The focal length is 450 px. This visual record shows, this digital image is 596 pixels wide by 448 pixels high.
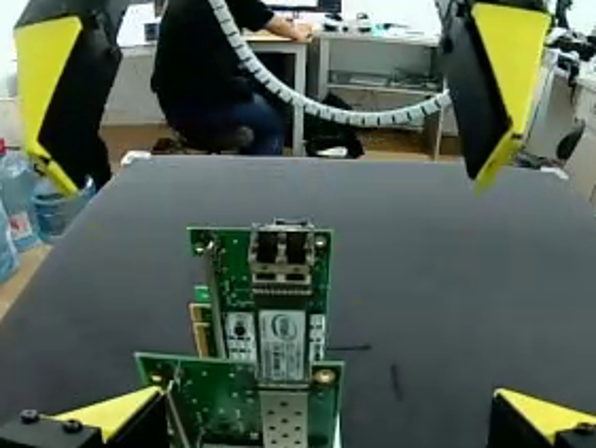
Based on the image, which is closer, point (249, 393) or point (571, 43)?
point (249, 393)

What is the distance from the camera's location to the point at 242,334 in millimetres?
220

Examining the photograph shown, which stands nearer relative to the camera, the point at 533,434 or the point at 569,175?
the point at 533,434

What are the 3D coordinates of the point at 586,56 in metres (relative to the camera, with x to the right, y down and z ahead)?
(1.333, -0.798, 1.663)

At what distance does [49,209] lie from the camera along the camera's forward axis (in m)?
1.403

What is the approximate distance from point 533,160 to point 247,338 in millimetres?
1769

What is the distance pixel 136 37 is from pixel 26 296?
243.4 cm

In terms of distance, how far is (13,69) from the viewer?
7.091 feet

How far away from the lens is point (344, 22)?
236.7 centimetres

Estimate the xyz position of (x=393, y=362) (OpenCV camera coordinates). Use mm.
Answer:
(72, 105, 322)

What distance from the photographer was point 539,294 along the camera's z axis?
0.385m

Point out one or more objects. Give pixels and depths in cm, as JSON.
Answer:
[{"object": "cards", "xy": [255, 427], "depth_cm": 14.4}]

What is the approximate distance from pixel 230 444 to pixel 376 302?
0.251 metres

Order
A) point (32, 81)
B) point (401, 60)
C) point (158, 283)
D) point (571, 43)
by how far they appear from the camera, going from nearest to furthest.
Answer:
point (32, 81)
point (158, 283)
point (571, 43)
point (401, 60)

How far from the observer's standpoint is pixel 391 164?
2.096 feet

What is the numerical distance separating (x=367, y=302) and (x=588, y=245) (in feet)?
0.996

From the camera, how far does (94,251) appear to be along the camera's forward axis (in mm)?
442

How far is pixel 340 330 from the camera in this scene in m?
0.352
